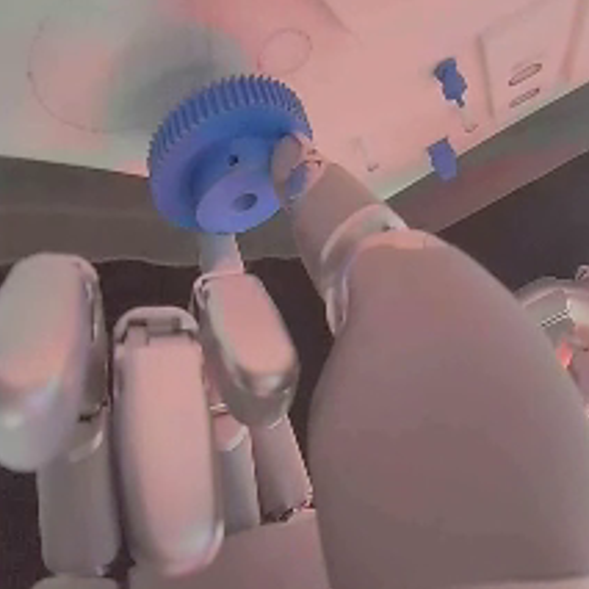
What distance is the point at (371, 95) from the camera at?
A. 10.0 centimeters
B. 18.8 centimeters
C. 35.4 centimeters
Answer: B
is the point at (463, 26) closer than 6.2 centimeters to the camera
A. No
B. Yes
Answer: A
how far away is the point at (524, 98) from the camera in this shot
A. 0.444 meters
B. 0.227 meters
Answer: B
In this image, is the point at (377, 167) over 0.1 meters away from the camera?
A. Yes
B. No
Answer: A
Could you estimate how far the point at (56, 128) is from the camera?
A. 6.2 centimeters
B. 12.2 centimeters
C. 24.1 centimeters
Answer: B
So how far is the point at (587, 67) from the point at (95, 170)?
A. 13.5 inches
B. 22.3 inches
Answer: A
